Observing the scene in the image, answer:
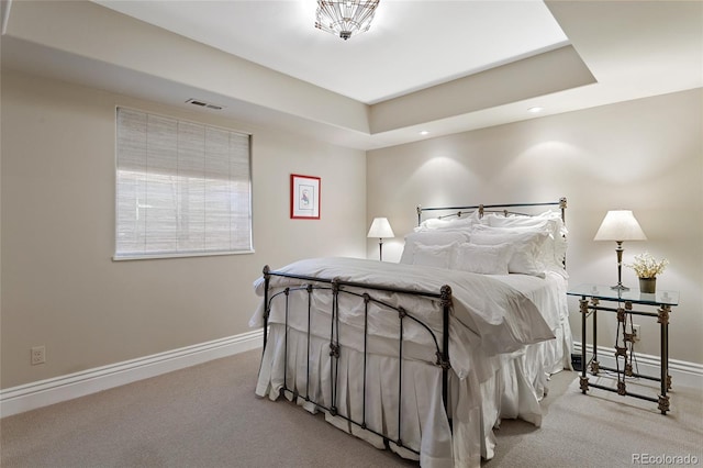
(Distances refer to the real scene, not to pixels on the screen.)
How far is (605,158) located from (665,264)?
1040 millimetres

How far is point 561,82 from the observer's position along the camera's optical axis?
300cm

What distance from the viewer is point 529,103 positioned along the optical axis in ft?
10.9

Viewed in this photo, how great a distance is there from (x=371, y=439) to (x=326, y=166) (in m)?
3.44

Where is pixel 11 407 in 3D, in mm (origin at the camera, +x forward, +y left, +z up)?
(2484, 2350, -1196)

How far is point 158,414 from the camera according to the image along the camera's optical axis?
2.45 metres

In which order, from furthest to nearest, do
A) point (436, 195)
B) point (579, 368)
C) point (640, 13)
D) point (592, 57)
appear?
point (436, 195)
point (579, 368)
point (592, 57)
point (640, 13)

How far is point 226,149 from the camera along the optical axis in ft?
12.4

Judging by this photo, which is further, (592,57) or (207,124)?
(207,124)

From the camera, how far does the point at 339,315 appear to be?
7.41 ft

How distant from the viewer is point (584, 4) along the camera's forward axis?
1829 millimetres

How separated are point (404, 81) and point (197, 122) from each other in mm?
2144

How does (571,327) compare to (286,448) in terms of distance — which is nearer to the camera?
(286,448)

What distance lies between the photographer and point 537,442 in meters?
2.09

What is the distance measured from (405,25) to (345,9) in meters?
0.66

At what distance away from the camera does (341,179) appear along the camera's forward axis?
4965 mm

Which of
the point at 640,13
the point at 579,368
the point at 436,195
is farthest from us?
the point at 436,195

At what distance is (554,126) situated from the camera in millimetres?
3600

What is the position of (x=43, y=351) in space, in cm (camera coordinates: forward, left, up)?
(264, 227, -86)

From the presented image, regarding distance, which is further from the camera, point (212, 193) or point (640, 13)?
point (212, 193)

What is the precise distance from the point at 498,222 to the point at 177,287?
3188 mm

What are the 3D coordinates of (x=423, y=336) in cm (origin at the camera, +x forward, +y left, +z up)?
(186, -37, -53)

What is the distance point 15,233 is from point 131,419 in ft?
5.07
